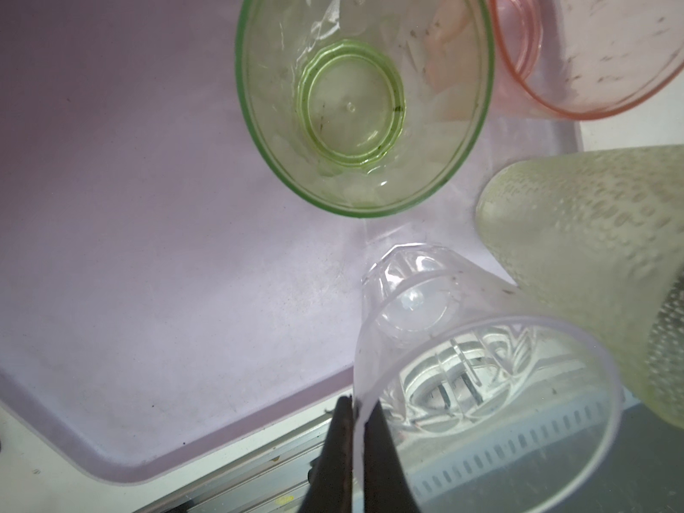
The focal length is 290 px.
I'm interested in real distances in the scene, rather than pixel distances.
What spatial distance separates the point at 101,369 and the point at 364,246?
0.191 meters

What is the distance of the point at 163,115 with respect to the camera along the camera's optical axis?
0.493 ft

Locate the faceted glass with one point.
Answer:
(454,355)

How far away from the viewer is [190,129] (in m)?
0.153

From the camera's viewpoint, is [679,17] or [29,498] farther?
[29,498]

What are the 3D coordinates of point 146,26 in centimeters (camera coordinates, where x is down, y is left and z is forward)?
(-10.1, 9.1, 13.8)

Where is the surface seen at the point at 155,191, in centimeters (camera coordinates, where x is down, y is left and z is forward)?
(-3.4, 10.2, 16.3)

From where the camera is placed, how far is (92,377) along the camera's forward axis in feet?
0.662

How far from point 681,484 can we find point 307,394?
0.388 m

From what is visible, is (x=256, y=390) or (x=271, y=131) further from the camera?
(x=256, y=390)

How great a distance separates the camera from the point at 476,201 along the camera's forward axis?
6.78 inches

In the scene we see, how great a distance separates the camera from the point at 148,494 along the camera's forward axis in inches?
9.68

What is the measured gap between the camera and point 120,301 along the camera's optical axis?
0.602 ft

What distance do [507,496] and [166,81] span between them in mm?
225

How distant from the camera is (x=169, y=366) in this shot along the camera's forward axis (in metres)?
0.201

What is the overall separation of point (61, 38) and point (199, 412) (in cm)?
21.7

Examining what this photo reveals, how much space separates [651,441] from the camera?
251 millimetres

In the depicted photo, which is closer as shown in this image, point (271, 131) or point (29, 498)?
point (271, 131)
